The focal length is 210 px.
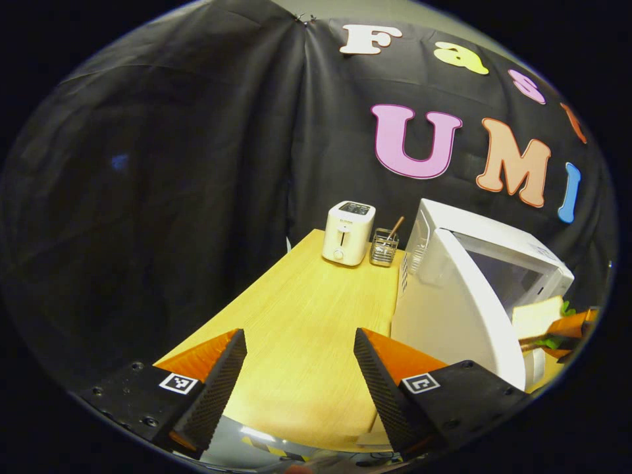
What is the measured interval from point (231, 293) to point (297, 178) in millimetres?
539

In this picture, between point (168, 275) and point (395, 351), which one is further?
point (168, 275)

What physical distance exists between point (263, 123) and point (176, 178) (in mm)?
365

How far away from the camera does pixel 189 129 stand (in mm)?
358

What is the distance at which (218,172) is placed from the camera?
0.48 m

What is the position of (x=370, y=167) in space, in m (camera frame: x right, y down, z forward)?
(0.205, -0.290, 0.720)

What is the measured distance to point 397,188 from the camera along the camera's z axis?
70.9cm

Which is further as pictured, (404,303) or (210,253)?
(210,253)

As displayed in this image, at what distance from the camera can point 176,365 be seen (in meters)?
0.07

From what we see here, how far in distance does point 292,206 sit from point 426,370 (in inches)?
31.59

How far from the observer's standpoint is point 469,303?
14.8 centimetres

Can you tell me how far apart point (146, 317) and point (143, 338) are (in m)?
0.08

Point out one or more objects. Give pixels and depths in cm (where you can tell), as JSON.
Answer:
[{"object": "food", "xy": [538, 320]}, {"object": "clear holder", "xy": [384, 247]}, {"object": "toaster", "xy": [347, 232], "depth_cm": 55.8}]

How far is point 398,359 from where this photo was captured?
9.4 centimetres

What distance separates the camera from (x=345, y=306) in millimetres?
438

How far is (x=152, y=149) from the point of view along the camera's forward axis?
11.64 inches

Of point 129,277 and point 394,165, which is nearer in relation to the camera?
point 129,277

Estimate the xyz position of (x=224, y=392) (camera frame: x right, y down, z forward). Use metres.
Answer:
(-0.046, 0.091, 0.072)
